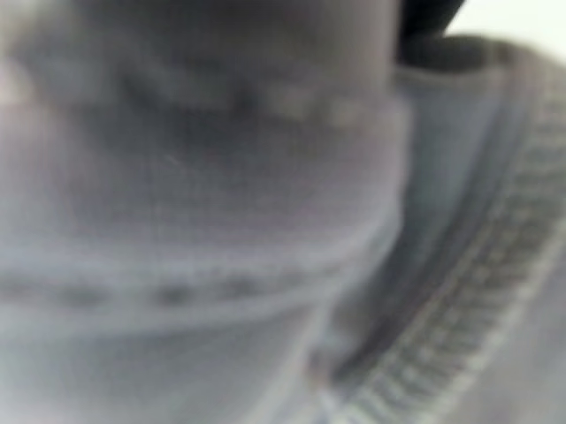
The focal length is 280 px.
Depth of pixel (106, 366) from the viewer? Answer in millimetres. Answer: 72mm.
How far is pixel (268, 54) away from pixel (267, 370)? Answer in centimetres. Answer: 8.7cm.
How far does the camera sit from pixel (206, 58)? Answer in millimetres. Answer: 63mm.
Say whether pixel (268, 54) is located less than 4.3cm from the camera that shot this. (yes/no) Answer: No.
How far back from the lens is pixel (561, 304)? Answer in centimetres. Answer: 9.6cm.
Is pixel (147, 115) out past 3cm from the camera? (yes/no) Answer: Yes.
